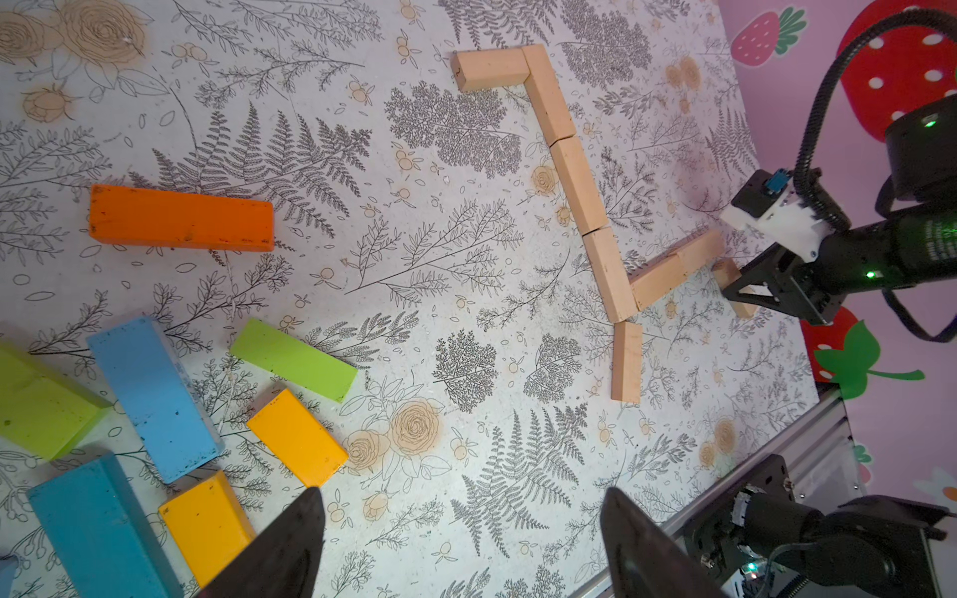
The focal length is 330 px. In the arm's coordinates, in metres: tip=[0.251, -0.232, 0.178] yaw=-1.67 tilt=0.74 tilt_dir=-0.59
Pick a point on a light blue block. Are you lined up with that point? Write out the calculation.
Light blue block: at (147, 378)
Going straight down, the gripper lands at: (375, 421)
Error right in the image: about -0.130 m
Error up in the image: about 0.030 m
Image right, in the arm's axes = (cos(yaw), sin(yaw)) = (cos(-1.67), sin(-1.67)) = (-0.099, -0.995)
Image up, in the arm's axes = (-sin(yaw), cos(yaw)) = (0.995, -0.099)
Move = error right * image right + error up * image up = -0.130 * (-0.099, -0.995) + 0.030 * (0.995, -0.099) = (0.043, 0.126) m
Target = tip + move = (0.251, -0.232) + (0.043, 0.126) = (0.294, -0.106) m
Length of the move = sqrt(0.043^2 + 0.126^2) = 0.133 m
Lined up (within 0.02 m)? 0.133 >= 0.02, so no
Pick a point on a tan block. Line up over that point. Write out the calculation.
Tan block: at (483, 69)
Going straight down, the gripper lands at: (375, 421)
Error right in the image: about 0.078 m
Error up in the image: about 0.283 m
Image right, in the arm's axes = (cos(yaw), sin(yaw)) = (cos(-1.67), sin(-1.67)) = (-0.099, -0.995)
Image up, in the arm's axes = (-sin(yaw), cos(yaw)) = (0.995, -0.099)
Move = error right * image right + error up * image up = 0.078 * (-0.099, -0.995) + 0.283 * (0.995, -0.099) = (0.274, -0.106) m
Target = tip + move = (0.251, -0.232) + (0.274, -0.106) = (0.525, -0.338) m
Length of the move = sqrt(0.274^2 + (-0.106)^2) = 0.294 m
Already lined up (within 0.02 m)? 0.294 >= 0.02, so no
